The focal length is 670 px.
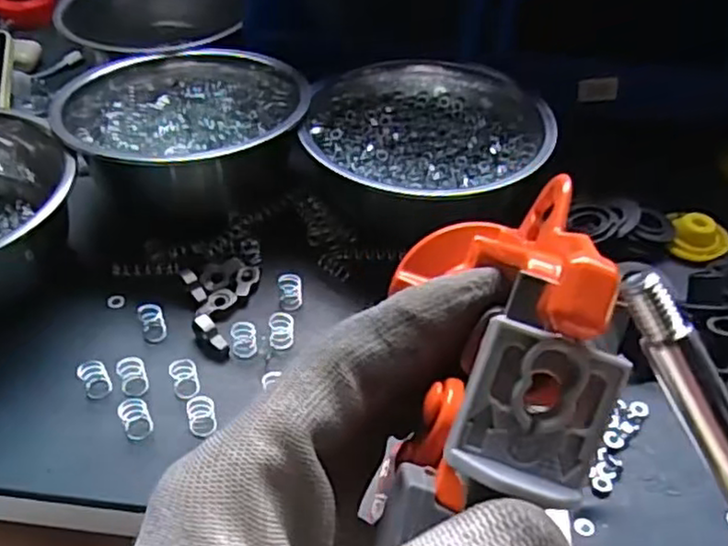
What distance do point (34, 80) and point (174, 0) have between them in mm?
159

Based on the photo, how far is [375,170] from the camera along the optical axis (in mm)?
534

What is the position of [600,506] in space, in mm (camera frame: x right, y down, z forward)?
(126, 126, 360)

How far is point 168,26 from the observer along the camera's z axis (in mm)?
660

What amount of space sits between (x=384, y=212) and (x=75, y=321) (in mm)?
236

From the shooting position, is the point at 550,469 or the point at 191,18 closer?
the point at 550,469

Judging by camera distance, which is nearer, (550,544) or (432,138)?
(550,544)

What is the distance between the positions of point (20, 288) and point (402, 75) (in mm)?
314

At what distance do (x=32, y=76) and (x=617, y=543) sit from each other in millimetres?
643

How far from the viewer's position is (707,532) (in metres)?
0.352

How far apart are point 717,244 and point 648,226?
0.164ft

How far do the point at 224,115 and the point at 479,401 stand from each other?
18.80 inches

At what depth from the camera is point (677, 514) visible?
35.8 cm

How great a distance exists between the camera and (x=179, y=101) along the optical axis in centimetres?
55.7

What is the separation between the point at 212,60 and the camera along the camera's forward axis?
0.531 meters

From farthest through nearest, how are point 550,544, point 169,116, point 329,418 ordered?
point 169,116
point 329,418
point 550,544

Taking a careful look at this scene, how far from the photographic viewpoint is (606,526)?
1.150 feet

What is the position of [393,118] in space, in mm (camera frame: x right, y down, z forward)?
(23, -127, 567)

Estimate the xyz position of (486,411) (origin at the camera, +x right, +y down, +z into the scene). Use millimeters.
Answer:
(21, 24, 115)

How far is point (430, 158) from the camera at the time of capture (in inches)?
21.85

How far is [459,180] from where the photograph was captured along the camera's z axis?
54.2 cm

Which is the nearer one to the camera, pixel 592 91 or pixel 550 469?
pixel 550 469

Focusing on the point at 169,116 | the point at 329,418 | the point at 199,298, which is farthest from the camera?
the point at 169,116
